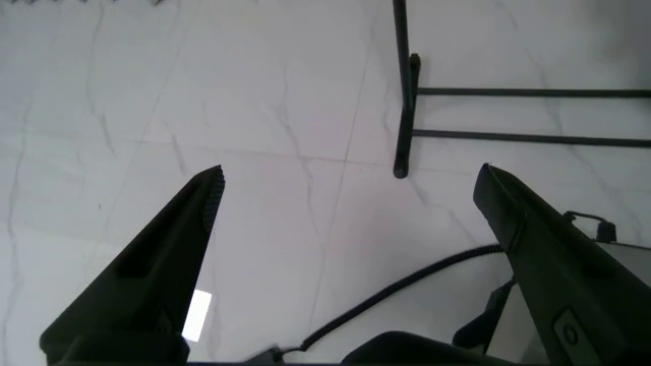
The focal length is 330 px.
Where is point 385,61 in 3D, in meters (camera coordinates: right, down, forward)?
(0.204, -0.406, 1.084)

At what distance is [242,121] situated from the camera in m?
1.14

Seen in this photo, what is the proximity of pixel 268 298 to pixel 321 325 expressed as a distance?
166 mm

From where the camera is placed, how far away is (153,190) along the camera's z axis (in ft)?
3.69

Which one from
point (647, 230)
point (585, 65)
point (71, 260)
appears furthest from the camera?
point (71, 260)

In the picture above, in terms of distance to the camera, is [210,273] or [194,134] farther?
[194,134]

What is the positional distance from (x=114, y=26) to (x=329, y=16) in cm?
102.2

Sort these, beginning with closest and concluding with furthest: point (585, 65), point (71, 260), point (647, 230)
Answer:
1. point (647, 230)
2. point (585, 65)
3. point (71, 260)

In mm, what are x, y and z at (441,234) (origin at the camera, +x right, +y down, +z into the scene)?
(307, 128, 852)

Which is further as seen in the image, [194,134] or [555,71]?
[194,134]

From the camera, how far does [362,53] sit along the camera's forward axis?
111.6 cm

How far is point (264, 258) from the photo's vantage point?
945 mm

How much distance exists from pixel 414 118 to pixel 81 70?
1443 mm

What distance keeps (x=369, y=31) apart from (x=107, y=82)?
109.5cm

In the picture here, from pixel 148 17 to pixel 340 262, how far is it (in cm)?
138.9

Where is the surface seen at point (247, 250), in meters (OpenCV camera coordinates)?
(-0.220, 0.192, 0.965)

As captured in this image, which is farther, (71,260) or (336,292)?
(71,260)

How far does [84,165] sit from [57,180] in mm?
123

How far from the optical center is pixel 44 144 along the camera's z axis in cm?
132.8

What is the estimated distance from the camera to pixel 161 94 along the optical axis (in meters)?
1.27

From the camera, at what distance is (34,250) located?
3.780ft

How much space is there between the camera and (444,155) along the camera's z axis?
0.92m

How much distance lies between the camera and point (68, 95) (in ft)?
4.60
